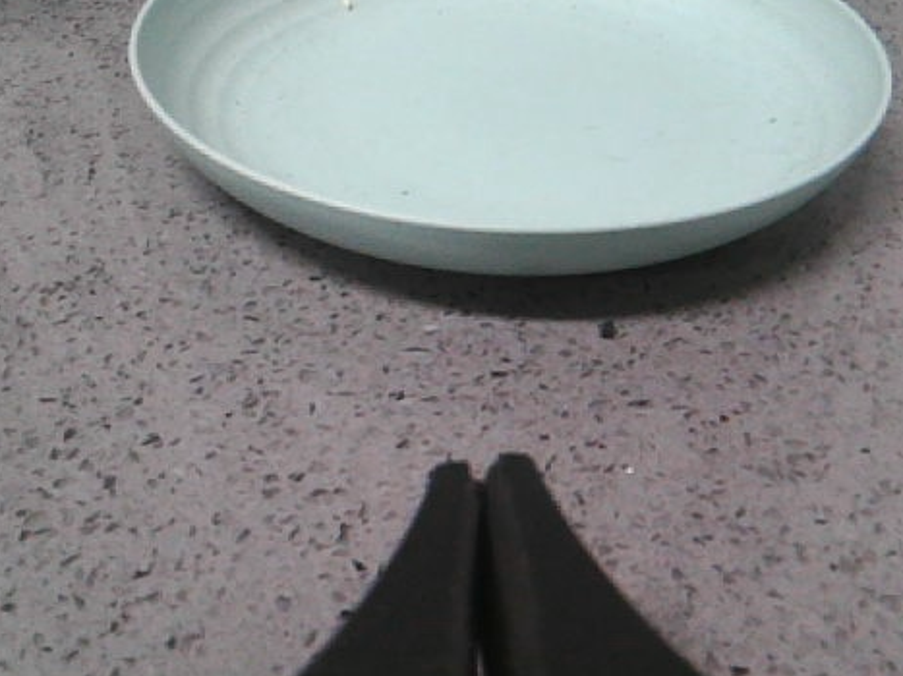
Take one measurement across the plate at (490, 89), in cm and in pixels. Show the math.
Real span ≈ 18.3 cm
Edge pixels: (140, 89), (890, 89)
Apparent span = 890 − 140 = 750 px
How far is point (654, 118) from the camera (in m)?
0.270
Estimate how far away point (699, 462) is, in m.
0.175
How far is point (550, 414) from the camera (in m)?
0.183
